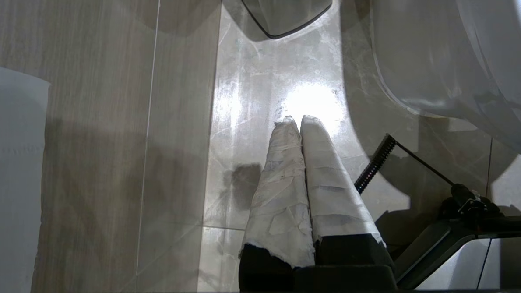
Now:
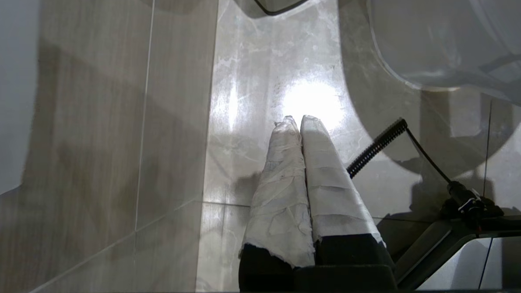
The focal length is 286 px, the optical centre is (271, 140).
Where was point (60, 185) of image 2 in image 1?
[61, 254]
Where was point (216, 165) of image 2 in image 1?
[216, 189]
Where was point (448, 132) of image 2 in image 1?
[449, 158]
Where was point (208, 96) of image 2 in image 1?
[209, 120]
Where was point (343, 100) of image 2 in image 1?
[344, 125]
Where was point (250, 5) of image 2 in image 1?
[251, 28]
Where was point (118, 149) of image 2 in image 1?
[119, 200]
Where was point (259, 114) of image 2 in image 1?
[260, 138]
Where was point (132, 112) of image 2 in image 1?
[133, 159]
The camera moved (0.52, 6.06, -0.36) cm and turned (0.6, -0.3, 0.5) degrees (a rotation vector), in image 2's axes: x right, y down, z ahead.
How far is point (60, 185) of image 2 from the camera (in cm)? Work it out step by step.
Same point in image 1: (61, 254)
Lens distortion: small
Without the rotation = (61, 254) rotated by (-0.6, 0.3, -0.5) degrees = (63, 259)
Disparity in y = 259 - 185 = 74 px
Pixels from centre = 259 - 140 = 119 px
Depth = (focal length * move down - pixels from centre * move ahead) / disparity = (286 * 6.06 - 119 * (-0.36)) / 74 = (1733.16 - (-42.84)) / 74 = 1776 / 74 = 24.0 cm
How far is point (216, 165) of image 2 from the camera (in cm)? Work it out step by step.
Same point in image 1: (216, 189)
Lens distortion: small
Without the rotation = (216, 189) rotated by (-0.6, 0.3, -0.5) degrees = (218, 193)
Disparity in y = 193 - 165 = 28 px
Pixels from centre = 193 - 140 = 53 px
Depth = (focal length * move down - pixels from centre * move ahead) / disparity = (286 * 6.06 - 53 * (-0.36)) / 28 = (1733.16 - (-19.08)) / 28 = 1752.24 / 28 = 62.6 cm
